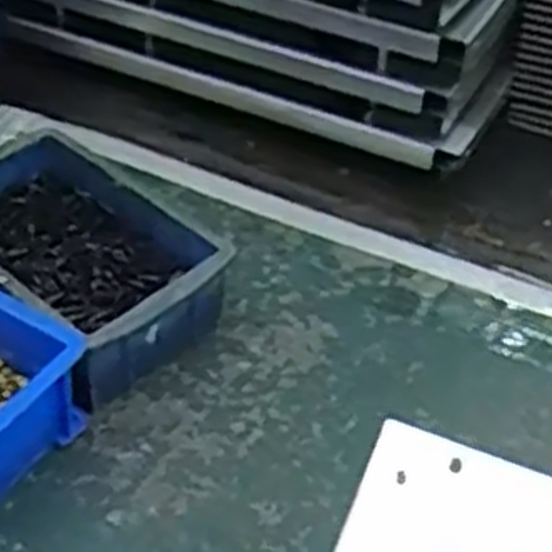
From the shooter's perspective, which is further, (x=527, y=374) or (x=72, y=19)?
(x=72, y=19)

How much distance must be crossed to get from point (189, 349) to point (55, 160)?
0.423ft

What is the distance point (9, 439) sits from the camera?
1.412 ft

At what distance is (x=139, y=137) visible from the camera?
671 millimetres

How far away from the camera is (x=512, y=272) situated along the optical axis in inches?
23.22

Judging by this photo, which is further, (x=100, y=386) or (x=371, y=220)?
(x=371, y=220)

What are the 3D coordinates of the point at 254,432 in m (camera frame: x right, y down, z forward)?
(-0.010, 0.072, 0.495)

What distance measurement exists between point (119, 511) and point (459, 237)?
26.1 cm

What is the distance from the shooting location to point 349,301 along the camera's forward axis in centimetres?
56.5

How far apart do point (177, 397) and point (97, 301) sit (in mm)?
60

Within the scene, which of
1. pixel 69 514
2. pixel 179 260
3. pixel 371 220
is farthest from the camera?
pixel 371 220

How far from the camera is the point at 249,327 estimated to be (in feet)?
1.799

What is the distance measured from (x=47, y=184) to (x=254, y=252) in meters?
0.115

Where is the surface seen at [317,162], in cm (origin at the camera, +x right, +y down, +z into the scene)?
(2.5, -6.8, 65.4)

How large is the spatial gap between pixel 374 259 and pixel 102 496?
207 millimetres

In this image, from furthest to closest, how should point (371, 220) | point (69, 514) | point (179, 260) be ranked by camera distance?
point (371, 220)
point (179, 260)
point (69, 514)

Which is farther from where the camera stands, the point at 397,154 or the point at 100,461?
the point at 397,154

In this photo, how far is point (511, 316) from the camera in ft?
1.843

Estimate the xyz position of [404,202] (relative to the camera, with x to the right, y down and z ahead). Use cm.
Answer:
(7.4, -4.2, 63.1)

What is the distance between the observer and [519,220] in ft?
2.038

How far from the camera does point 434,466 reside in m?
0.290

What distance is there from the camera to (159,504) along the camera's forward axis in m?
0.463

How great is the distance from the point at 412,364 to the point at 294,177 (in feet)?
0.552
